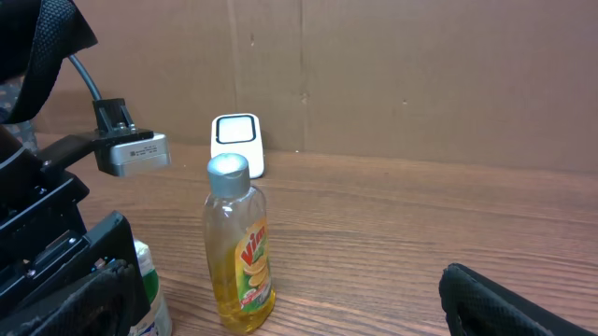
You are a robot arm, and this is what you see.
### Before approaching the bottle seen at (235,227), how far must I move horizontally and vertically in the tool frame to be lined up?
Move the gripper 4.7 centimeters to the left and 6.9 centimeters down.

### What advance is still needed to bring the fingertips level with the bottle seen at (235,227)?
Around 12.1 centimeters forward.

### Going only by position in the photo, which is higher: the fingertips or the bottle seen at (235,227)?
The bottle seen at (235,227) is higher in the photo.

